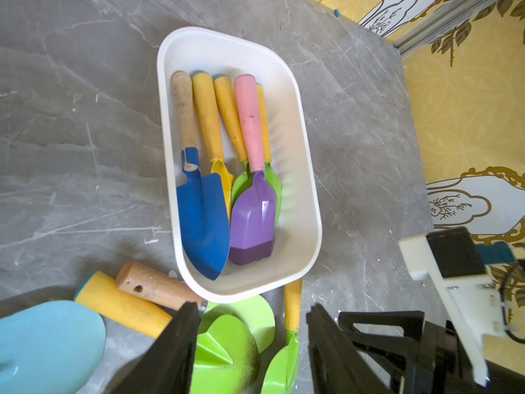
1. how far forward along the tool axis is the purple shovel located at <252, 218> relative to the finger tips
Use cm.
14.1 centimetres
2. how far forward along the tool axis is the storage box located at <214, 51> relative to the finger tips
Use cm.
21.6 centimetres
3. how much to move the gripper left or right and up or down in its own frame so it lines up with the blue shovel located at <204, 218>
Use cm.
left 4.2 centimetres and down 3.1 centimetres
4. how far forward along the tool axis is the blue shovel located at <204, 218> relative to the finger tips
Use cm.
11.9 centimetres
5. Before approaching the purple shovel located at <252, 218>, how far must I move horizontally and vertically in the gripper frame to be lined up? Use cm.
right 0.6 centimetres and down 4.6 centimetres
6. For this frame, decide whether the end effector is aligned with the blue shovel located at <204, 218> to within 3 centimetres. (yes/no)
no
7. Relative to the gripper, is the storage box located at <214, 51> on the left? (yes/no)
yes
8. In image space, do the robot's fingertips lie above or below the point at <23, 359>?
above
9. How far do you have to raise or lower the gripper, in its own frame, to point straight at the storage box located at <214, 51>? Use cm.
up 10.7 centimetres
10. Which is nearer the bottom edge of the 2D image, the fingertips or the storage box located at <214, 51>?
the fingertips
